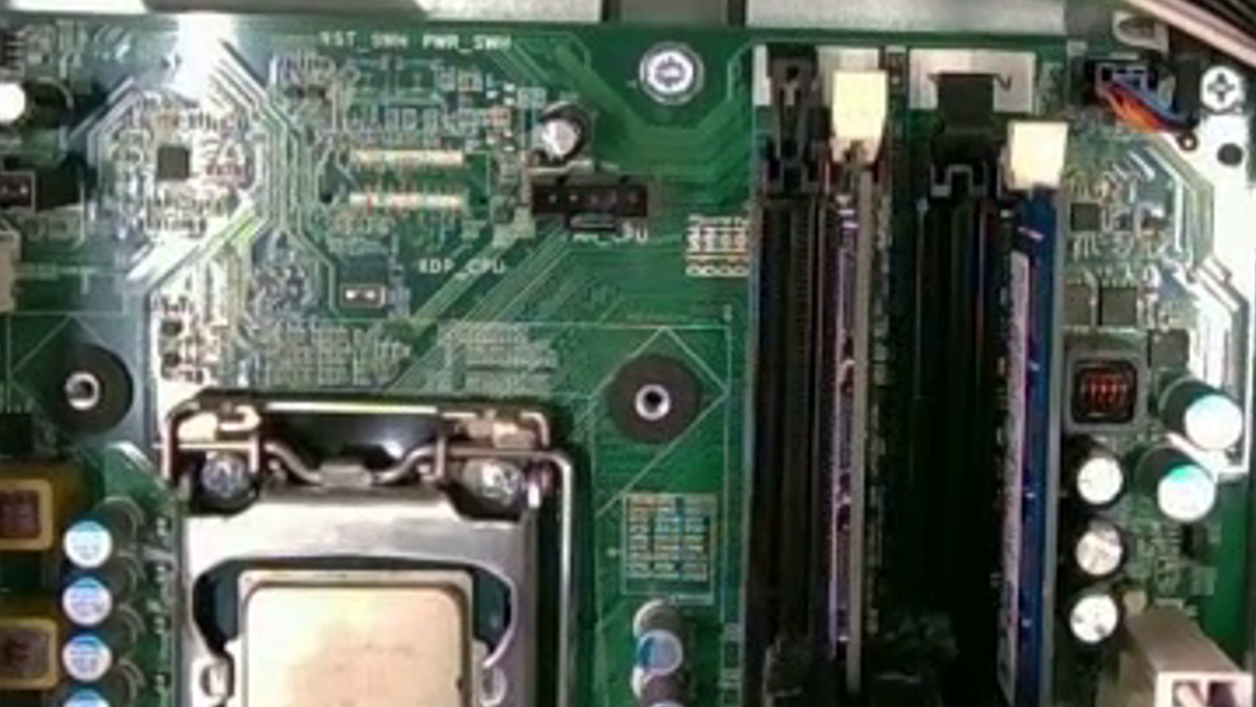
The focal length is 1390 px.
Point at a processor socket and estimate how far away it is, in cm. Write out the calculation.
Location: (351, 701)
Endpoints: (236, 693), (474, 693)
Apparent size = 474 - 236 = 238 px
Real size: about 3.1 cm
Depth = focal length * real size / apparent size = 1390 * 3.1 / 238 = 18.1 cm
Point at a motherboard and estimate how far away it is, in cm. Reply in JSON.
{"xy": [225, 449], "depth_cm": 18.1}
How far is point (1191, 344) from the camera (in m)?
0.187
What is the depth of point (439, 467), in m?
0.182
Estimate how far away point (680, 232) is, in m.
0.185
